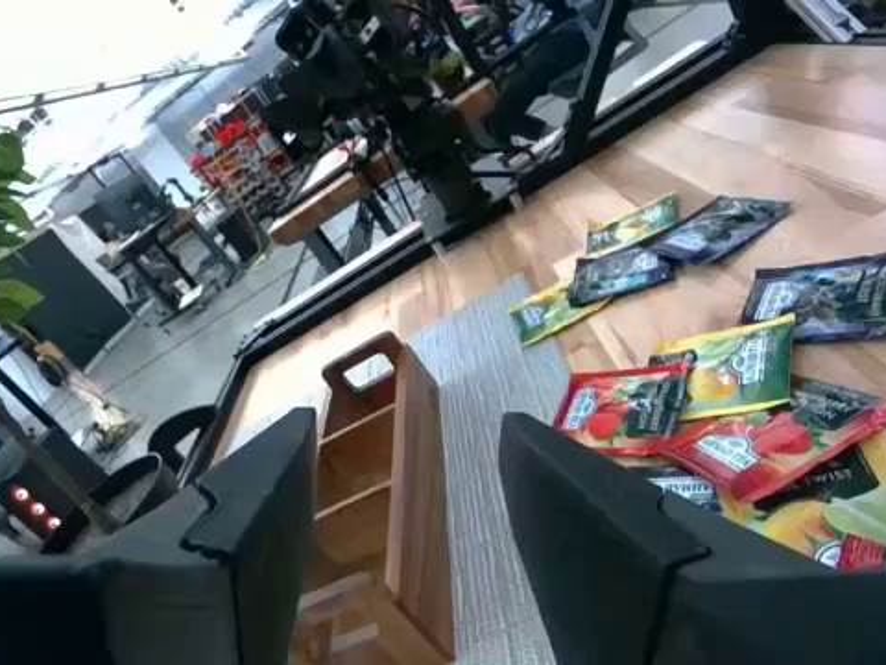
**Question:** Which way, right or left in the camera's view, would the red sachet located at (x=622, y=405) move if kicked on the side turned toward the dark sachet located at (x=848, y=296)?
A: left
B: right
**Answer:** A

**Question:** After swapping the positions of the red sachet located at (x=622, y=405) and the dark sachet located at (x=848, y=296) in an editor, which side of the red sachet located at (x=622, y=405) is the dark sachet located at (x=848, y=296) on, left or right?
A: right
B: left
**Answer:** B

